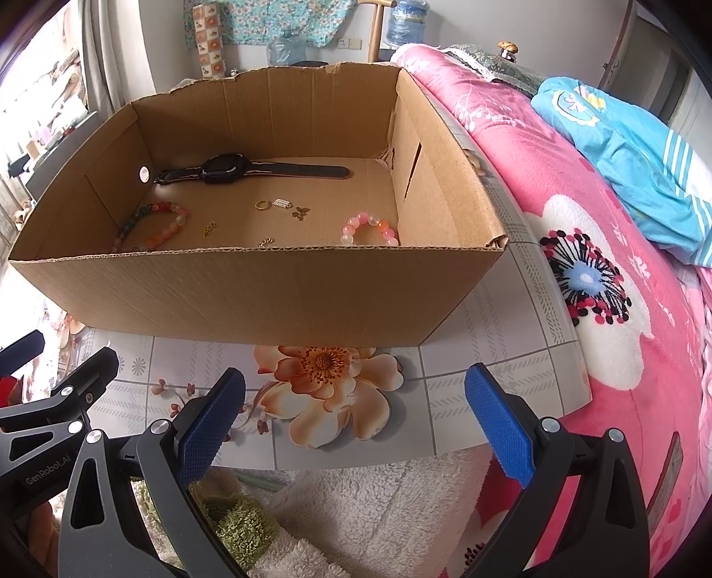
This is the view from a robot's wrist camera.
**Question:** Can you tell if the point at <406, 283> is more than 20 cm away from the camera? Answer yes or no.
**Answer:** No

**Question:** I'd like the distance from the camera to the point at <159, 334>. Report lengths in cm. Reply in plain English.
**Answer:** The z-distance from the camera to the point at <159, 334> is 16.5 cm.

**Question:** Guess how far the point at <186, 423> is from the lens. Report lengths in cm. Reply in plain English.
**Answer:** Measured from the camera, the point at <186, 423> is 6.6 cm away.

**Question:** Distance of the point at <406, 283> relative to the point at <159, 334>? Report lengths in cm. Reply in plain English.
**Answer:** The Euclidean distance from the point at <159, 334> to the point at <406, 283> measures 17.9 cm.

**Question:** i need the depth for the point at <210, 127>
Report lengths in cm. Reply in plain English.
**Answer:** Looking through the camera, the point at <210, 127> is about 22.6 cm away.

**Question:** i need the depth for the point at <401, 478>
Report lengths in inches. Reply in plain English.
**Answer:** In camera coordinates, the point at <401, 478> has a depth of 6.6 in.

